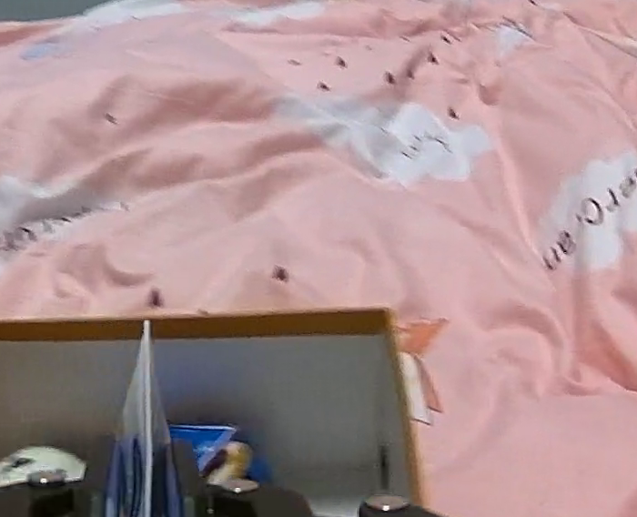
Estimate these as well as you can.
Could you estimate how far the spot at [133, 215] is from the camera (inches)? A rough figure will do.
21

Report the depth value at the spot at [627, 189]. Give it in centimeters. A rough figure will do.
48

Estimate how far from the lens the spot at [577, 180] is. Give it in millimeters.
533

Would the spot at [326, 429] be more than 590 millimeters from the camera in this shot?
no

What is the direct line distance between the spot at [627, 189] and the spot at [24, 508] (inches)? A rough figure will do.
20

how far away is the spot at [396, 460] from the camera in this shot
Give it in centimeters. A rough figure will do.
28

